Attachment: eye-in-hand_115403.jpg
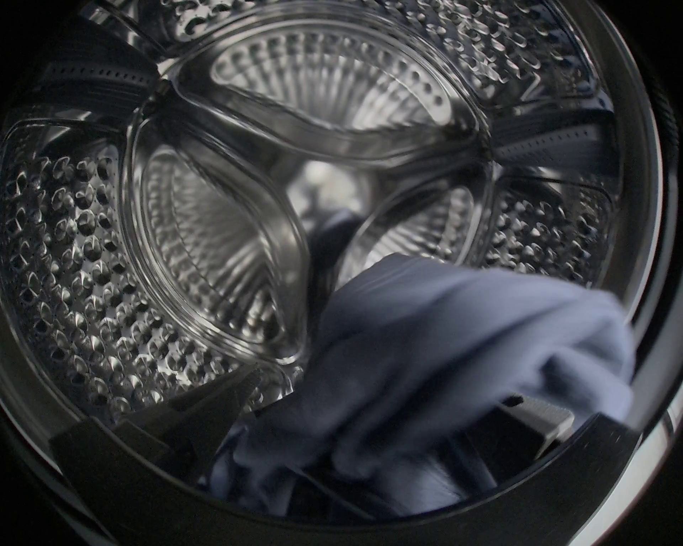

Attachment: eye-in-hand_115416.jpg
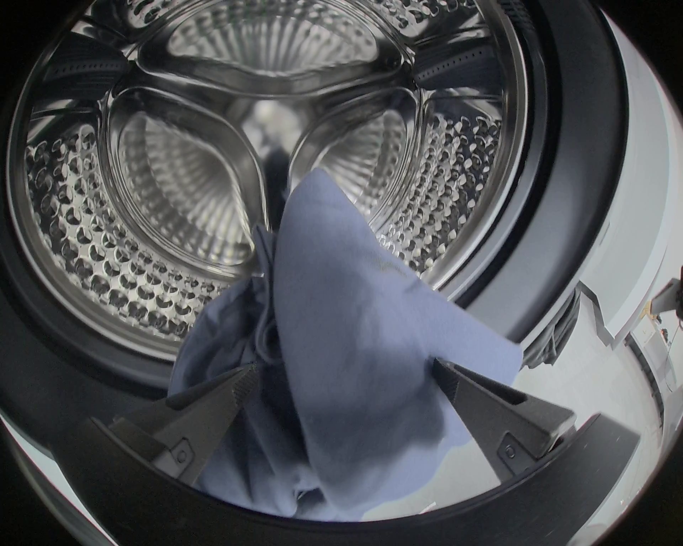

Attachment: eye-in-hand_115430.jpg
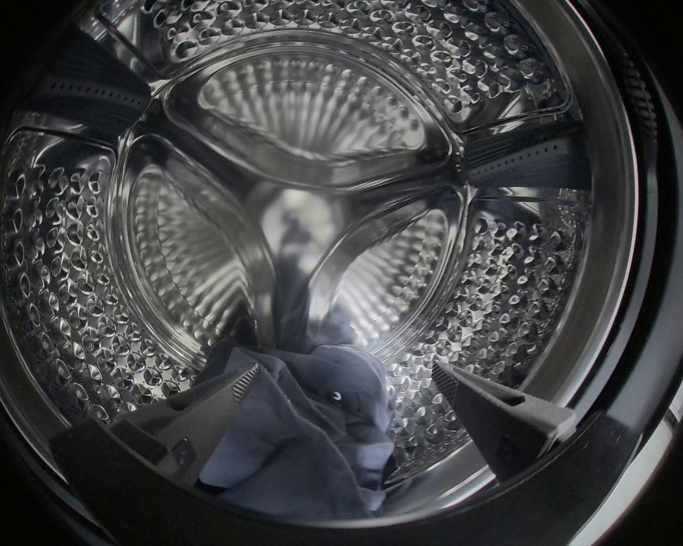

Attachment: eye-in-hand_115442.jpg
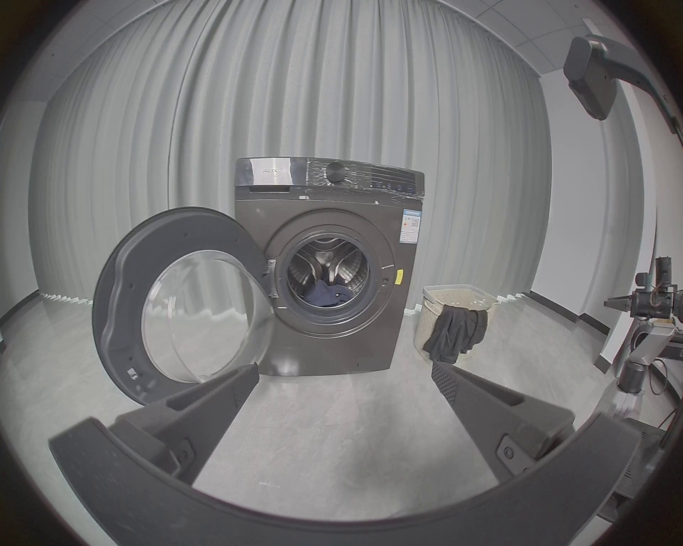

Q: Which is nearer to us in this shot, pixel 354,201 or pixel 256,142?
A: pixel 354,201
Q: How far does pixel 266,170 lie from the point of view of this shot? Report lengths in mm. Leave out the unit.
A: 467
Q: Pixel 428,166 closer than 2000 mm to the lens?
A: yes
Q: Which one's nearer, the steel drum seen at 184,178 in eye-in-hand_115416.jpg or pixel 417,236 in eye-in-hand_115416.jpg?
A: steel drum seen at 184,178 in eye-in-hand_115416.jpg
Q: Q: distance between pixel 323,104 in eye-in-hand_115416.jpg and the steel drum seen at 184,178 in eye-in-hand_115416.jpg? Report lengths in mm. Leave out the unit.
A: 212
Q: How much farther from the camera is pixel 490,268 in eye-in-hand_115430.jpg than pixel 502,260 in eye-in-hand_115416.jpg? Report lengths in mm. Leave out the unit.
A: 97
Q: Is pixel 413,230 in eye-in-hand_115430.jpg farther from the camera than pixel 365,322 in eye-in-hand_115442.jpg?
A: no
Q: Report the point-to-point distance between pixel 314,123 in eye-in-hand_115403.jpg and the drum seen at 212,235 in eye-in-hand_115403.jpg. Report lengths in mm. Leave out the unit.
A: 158
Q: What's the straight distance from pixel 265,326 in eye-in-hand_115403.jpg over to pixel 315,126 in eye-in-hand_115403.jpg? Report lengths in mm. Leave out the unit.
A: 249
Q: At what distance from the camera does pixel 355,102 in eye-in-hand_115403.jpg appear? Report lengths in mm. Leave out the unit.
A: 150
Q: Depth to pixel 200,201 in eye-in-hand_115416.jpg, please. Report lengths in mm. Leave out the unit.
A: 215
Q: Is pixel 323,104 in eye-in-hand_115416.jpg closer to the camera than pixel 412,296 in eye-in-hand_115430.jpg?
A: yes
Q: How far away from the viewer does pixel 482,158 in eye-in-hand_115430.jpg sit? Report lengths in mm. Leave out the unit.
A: 158
